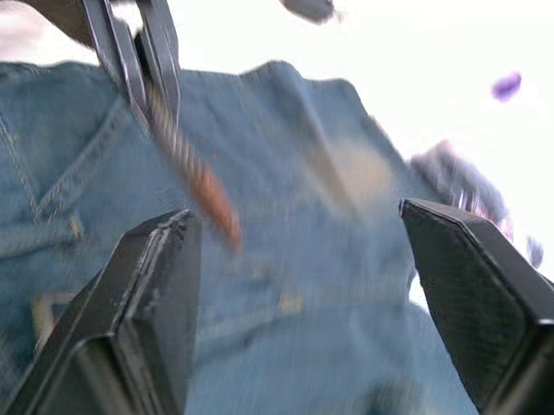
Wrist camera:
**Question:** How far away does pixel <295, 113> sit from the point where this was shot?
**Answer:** The depth is 40.2 cm.

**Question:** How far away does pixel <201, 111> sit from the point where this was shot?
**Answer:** The depth is 31.2 cm.

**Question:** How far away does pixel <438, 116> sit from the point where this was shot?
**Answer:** The depth is 50.4 cm.

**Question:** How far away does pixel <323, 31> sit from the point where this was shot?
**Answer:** The depth is 60.2 cm.

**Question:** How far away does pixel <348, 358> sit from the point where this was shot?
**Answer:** The depth is 26.0 cm.

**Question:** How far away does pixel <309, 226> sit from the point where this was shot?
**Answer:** The depth is 31.8 cm.

